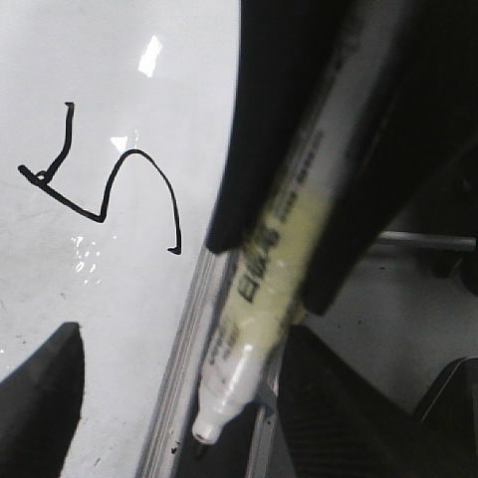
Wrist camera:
Along the gripper's pointing direction, would the marker at <263, 304> lie beyond a 0.94 inches advance? Return a boolean. false
Which way is the marker at <263, 304> from the gripper, left or right? Reply in plain English. Right!
